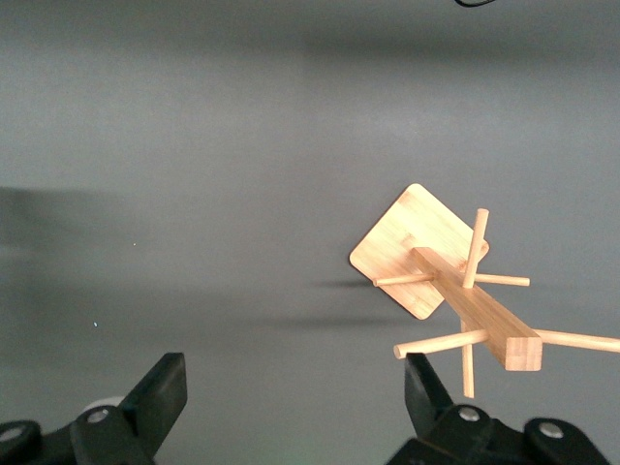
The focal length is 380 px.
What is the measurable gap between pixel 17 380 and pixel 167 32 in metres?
0.650

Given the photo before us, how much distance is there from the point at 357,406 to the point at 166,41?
0.668m

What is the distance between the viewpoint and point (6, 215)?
622mm

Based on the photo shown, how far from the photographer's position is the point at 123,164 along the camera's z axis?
0.601 meters

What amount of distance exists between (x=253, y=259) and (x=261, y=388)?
0.227 meters

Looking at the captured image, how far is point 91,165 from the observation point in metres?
0.604

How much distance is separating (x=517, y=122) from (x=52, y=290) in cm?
80.4

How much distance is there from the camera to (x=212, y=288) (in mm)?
621

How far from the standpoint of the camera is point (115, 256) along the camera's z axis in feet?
2.040

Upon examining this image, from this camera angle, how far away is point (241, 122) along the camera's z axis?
584 millimetres

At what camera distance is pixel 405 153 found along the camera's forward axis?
578 mm

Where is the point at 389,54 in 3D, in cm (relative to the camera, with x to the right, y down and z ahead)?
(11.6, -26.9, 56.0)

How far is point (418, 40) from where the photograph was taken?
556 millimetres

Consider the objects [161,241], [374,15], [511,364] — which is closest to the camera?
[511,364]

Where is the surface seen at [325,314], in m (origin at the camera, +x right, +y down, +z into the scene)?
(0.022, 0.132, 0.618)

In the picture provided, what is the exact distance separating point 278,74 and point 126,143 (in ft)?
0.875

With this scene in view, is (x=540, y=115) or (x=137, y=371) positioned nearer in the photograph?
(x=540, y=115)

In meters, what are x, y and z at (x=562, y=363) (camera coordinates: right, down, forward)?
(0.410, 0.213, 0.610)

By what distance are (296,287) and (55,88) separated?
0.498 meters

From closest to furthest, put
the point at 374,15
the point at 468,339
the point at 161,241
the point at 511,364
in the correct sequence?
1. the point at 511,364
2. the point at 468,339
3. the point at 374,15
4. the point at 161,241

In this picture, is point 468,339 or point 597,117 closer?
point 468,339

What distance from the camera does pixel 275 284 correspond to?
615 mm
